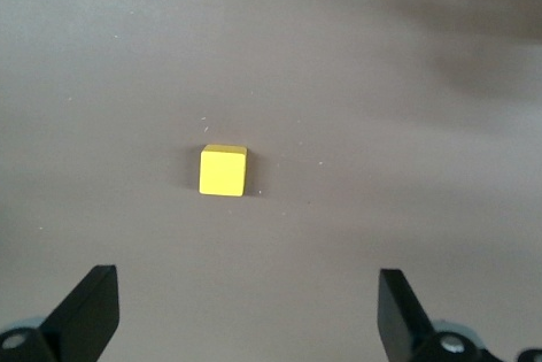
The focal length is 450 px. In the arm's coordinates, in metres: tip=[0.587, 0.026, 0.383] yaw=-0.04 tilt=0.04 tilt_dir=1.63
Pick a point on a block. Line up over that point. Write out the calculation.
Block: at (222, 171)
Where the gripper would land: (271, 142)
Offset right in the image ≈ -0.053 m
Offset up in the image ≈ -0.024 m
Image right, in the arm's axes = (cos(yaw), sin(yaw)) = (cos(-0.04), sin(-0.04)) = (0.999, -0.040)
Image up, in the arm's axes = (-sin(yaw), cos(yaw)) = (0.040, 0.999)
Move = offset right × image right + offset up × image up = -0.053 × (0.999, -0.040) + (-0.024) × (0.040, 0.999) = (-0.054, -0.022) m
Target = tip + move = (0.587, 0.026) + (-0.054, -0.022) = (0.533, 0.004) m
Distance to move = √((-0.054)² + (-0.022)²) = 0.058 m
Lined up before moving (within 0.02 m)? 0.058 ≥ 0.02, so no
